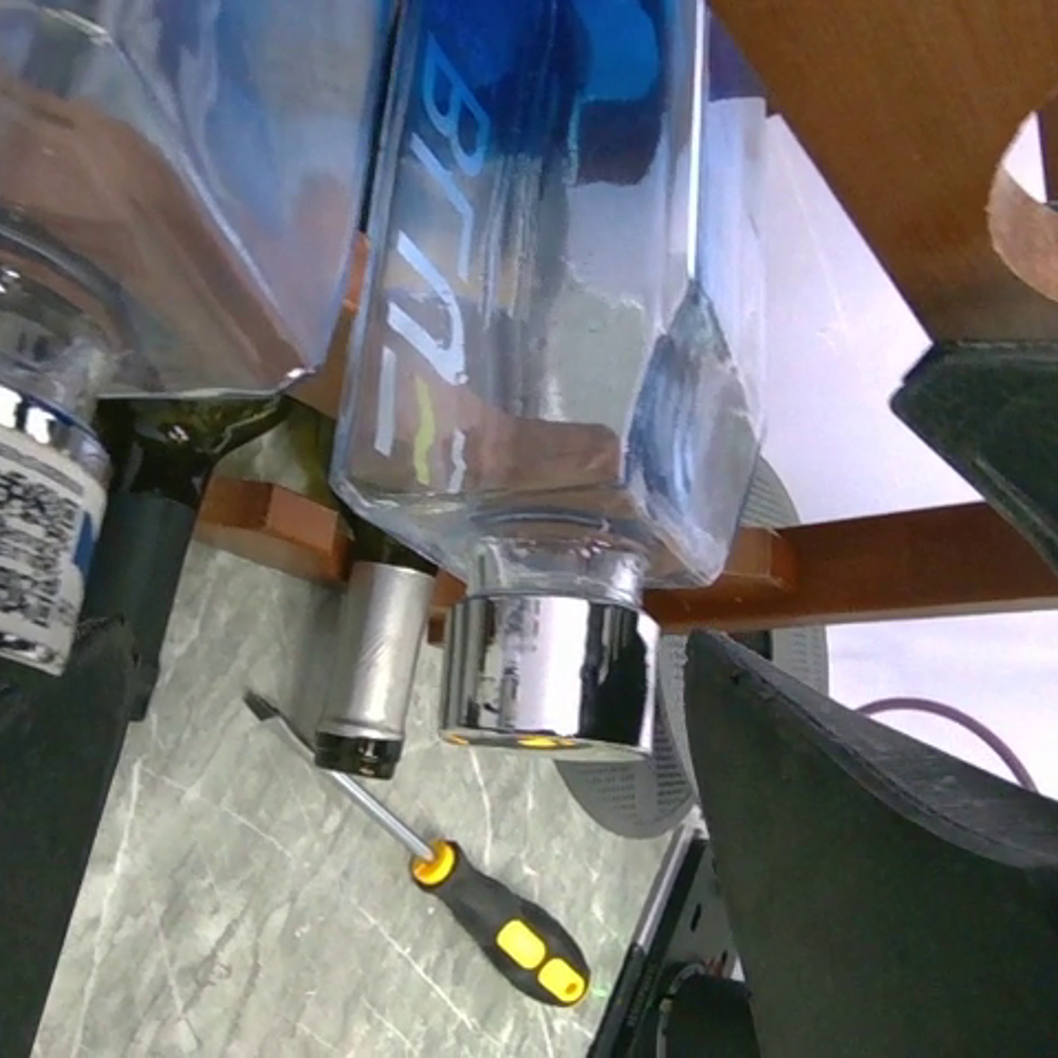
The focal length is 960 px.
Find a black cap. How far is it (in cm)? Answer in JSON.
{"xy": [353, 754], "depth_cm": 30.0}
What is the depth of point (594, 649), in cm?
14.3
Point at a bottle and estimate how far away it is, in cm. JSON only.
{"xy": [547, 430], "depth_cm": 13.9}
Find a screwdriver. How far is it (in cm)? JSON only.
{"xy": [527, 946], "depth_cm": 36.9}
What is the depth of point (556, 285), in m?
0.145
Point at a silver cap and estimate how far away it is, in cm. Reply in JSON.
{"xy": [547, 682], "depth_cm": 14.1}
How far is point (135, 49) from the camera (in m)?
0.071
